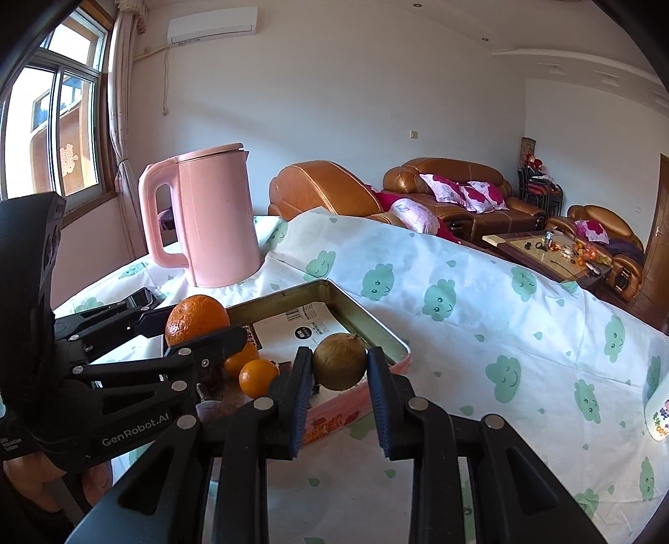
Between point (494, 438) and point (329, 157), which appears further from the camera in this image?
point (329, 157)

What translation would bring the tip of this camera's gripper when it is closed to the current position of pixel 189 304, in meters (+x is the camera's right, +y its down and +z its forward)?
(-0.093, -0.027, 0.011)

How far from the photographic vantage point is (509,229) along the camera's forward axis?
87.70 inches

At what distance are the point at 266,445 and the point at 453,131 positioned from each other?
344.1 cm

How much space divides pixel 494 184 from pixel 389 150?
150.2cm

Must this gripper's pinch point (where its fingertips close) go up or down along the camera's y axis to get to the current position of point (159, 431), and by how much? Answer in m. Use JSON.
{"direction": "down", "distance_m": 0.019}

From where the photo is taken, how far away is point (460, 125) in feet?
8.102

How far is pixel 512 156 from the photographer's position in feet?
9.690

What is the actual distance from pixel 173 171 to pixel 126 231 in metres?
1.791

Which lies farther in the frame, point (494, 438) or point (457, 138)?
point (457, 138)

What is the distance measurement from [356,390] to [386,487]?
81 millimetres

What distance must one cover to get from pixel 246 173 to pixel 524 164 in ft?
13.754

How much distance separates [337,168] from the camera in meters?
1.315

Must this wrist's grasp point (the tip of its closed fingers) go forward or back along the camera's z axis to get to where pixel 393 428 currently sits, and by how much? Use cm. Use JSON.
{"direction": "back", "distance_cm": 6.2}

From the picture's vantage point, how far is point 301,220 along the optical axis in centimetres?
43.7

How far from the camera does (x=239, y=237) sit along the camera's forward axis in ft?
1.203

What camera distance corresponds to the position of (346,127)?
2.115 m

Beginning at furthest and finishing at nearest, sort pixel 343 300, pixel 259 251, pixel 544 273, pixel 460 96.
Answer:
pixel 460 96
pixel 544 273
pixel 259 251
pixel 343 300

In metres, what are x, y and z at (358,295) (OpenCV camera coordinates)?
(0.029, 0.010, 0.352)

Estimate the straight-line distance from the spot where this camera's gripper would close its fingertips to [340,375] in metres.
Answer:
0.021

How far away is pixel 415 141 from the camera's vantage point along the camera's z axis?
2.416 metres

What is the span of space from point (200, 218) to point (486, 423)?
38.3cm

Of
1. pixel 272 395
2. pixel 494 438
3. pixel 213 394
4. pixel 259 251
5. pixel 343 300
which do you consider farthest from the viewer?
pixel 259 251

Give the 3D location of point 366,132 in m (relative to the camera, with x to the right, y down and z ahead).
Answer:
(0.280, -1.549, 2.197)

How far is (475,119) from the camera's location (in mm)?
2483

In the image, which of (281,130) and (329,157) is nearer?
(281,130)

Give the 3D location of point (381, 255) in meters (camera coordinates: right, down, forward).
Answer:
(0.065, -0.050, 0.376)
